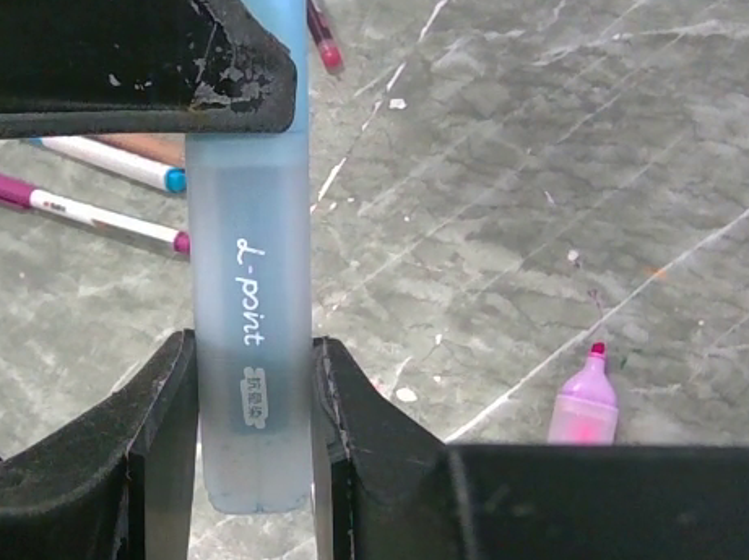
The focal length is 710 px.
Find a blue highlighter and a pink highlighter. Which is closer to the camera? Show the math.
Blue highlighter: pixel (244, 169), depth ≈ 12.5 cm
Pink highlighter: pixel (584, 406), depth ≈ 27.7 cm
Depths: 12.5 < 27.7
Closer: blue highlighter
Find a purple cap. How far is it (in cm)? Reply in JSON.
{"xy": [0, 187], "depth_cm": 38.8}
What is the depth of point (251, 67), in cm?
11.7
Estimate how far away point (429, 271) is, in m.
0.322
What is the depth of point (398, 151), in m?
0.342
